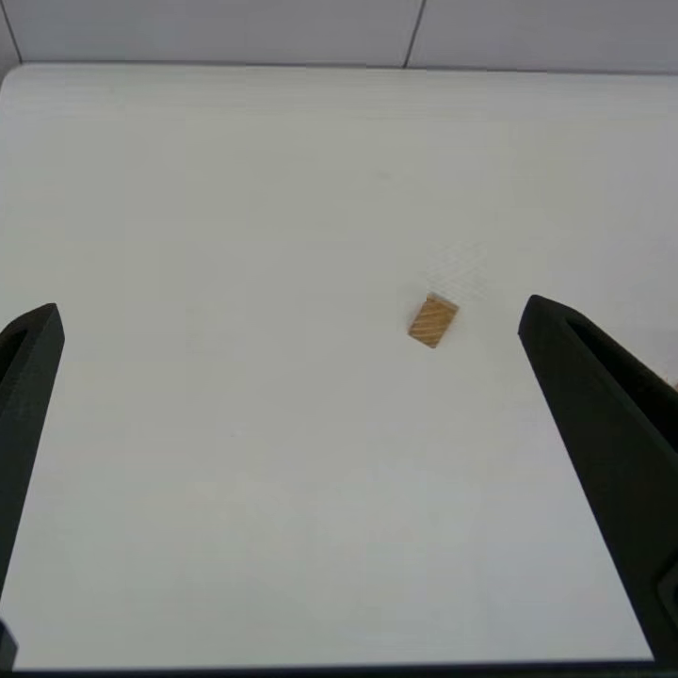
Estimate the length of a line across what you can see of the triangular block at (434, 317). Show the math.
True size ≈ 3.8 cm
Endpoints: (420, 341), (445, 299)
Size in pixels = √((445 - 420)² + (341 - 299)²) = 49 px
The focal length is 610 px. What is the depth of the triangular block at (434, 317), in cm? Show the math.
Distance = focal length · true size / size in pixels = 610 · 3.8 / 49 = 47.3 cm
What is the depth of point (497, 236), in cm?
53.8
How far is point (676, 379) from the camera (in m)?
0.482
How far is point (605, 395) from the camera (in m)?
0.095
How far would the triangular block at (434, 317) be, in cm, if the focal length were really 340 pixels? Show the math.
Distance = focal length · true size / size in pixels = 340 · 3.8 / 49 = 26.4 cm
